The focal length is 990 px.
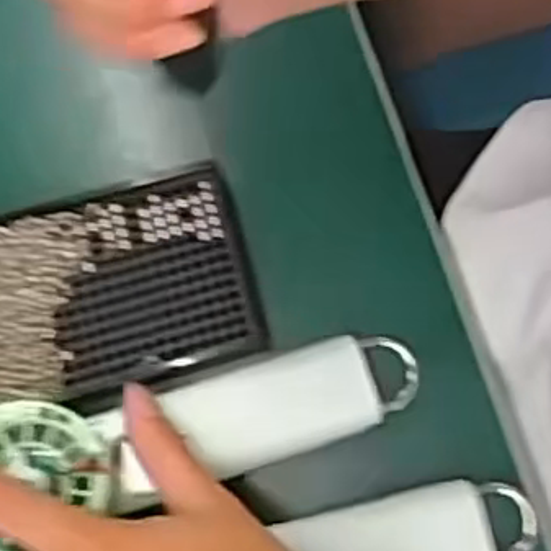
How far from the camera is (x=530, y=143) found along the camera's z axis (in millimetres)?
576

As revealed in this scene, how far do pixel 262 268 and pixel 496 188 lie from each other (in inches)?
5.50

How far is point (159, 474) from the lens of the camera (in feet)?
1.25

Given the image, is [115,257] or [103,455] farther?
[115,257]

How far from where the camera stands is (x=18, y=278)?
1.479 ft

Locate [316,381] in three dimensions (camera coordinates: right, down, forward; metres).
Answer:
(0.018, 0.045, 0.426)

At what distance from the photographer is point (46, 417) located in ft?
1.32

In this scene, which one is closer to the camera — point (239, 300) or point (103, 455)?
point (103, 455)

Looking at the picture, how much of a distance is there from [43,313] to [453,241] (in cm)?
22.2

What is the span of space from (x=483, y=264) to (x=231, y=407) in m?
0.18

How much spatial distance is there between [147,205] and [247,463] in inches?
5.02

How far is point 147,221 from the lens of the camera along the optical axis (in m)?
0.46

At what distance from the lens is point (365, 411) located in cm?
43.1

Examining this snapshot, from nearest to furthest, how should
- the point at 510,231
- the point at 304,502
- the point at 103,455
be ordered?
the point at 103,455, the point at 304,502, the point at 510,231

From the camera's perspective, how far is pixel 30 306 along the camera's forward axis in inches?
17.70

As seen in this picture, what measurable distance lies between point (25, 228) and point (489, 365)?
0.25 metres

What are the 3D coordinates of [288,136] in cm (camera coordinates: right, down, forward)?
(0.7, -7.5, 53.4)

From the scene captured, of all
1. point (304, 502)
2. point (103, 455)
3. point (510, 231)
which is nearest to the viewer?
point (103, 455)

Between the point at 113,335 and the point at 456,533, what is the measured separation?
17.2 cm

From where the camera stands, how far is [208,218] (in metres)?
0.46

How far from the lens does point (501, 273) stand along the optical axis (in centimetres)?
53.0

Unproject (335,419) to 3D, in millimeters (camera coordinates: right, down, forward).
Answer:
(26, 61, 427)
